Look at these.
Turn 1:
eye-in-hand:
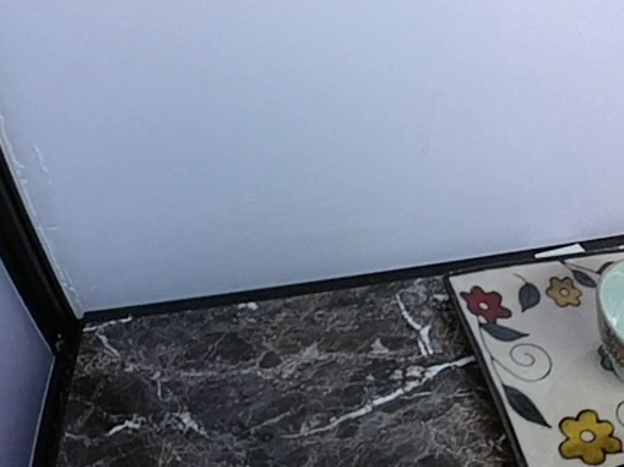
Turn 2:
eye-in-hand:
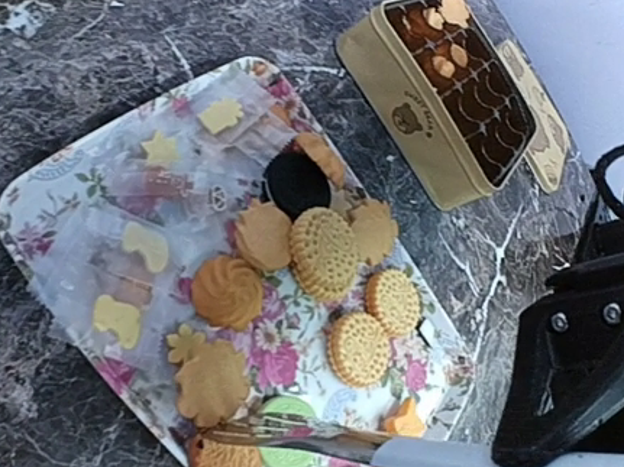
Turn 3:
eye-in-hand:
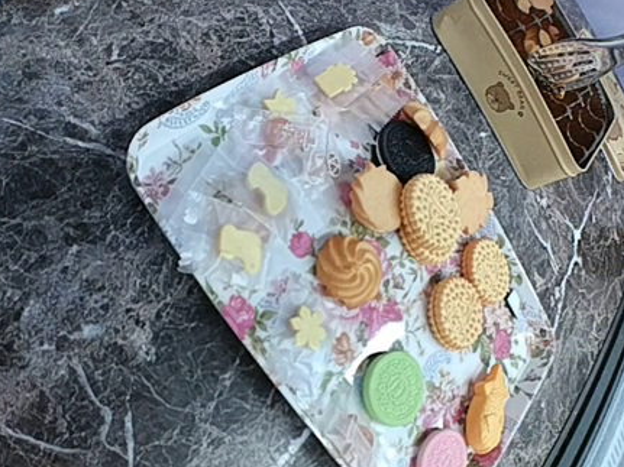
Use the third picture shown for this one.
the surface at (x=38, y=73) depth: 21.2 centimeters
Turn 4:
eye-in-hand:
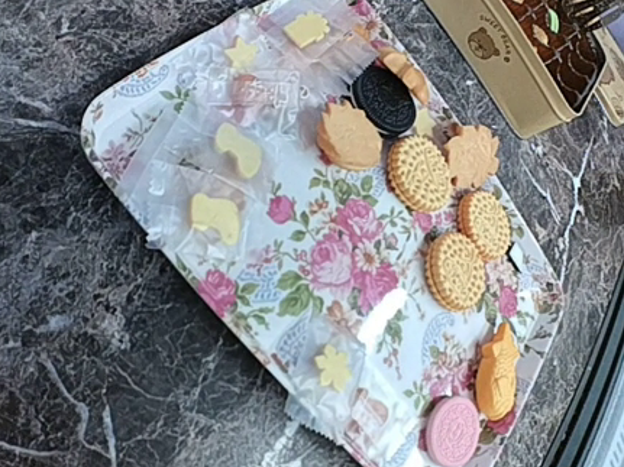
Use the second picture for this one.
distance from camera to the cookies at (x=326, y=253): 28.7 centimeters
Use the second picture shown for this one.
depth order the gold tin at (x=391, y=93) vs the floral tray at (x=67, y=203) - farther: the gold tin
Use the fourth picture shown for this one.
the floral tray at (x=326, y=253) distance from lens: 25.5 centimeters
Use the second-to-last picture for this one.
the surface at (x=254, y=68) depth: 28.4 centimeters
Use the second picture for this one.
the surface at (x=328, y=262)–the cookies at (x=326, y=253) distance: 0.5 centimeters
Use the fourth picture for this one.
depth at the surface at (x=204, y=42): 23.3 centimeters
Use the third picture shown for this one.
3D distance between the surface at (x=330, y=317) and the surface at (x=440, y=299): 8.0 centimeters
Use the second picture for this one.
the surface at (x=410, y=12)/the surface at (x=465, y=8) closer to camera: the surface at (x=410, y=12)
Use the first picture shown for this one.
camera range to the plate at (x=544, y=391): 32.0 centimeters
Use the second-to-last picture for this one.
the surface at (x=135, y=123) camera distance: 23.5 centimeters
